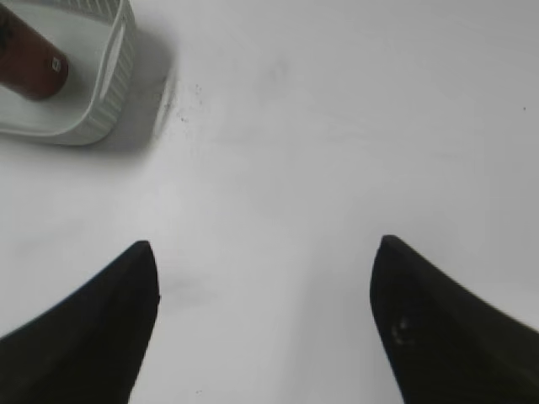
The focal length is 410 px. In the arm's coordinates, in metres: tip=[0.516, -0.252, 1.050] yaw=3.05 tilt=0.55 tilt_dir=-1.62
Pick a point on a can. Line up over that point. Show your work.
Can: pixel (30, 63)
Going straight down, the gripper lands at: (269, 249)
Gap right in the picture ≈ -0.192 m
Gap up in the picture ≈ 0.153 m
Picture right, in the arm's axes = (cos(yaw), sin(yaw)) = (cos(3.05), sin(3.05)) = (-0.996, 0.091)
Picture up, in the arm's axes = (-sin(yaw), cos(yaw)) = (-0.091, -0.996)
Move = gap right · picture right + gap up · picture up = -0.192 · (-0.996, 0.091) + 0.153 · (-0.091, -0.996) = (0.177, -0.170) m
New position = tip + move = (0.516, -0.252) + (0.177, -0.170) = (0.693, -0.422) m
Distance to move = √(0.177² + (-0.170)²) = 0.245 m
Lined up before moving (within 0.02 m)? 0.245 ≥ 0.02, so no
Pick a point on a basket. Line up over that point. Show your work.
Basket: pixel (114, 79)
Going straight down, the gripper lands at: (269, 249)
Gap right in the picture ≈ -0.124 m
Gap up in the picture ≈ 0.139 m
Picture right, in the arm's axes = (cos(yaw), sin(yaw)) = (cos(3.05), sin(3.05)) = (-0.996, 0.091)
Picture up, in the arm's axes = (-sin(yaw), cos(yaw)) = (-0.091, -0.996)
Move = gap right · picture right + gap up · picture up = -0.124 · (-0.996, 0.091) + 0.139 · (-0.091, -0.996) = (0.111, -0.150) m
New position = tip + move = (0.516, -0.252) + (0.111, -0.150) = (0.627, -0.402) m
Distance to move = √(0.111² + (-0.150)²) = 0.187 m
Lined up before moving (within 0.02 m)? 0.187 ≥ 0.02, so no
